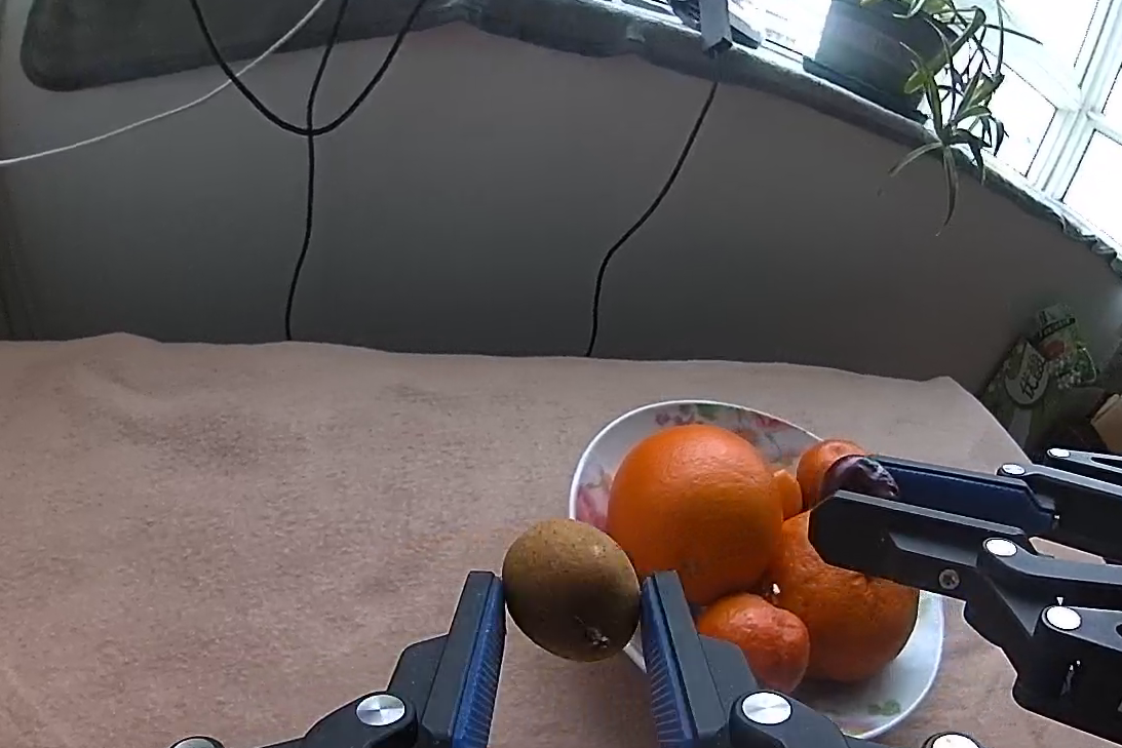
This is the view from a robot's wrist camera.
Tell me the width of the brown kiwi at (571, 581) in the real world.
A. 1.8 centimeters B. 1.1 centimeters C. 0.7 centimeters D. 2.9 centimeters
D
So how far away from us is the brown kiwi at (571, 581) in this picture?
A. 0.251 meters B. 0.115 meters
B
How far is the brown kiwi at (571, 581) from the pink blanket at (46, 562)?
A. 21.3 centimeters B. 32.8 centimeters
A
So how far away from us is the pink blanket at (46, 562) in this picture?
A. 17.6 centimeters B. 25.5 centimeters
A
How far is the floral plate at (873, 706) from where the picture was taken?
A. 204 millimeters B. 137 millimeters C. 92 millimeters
A
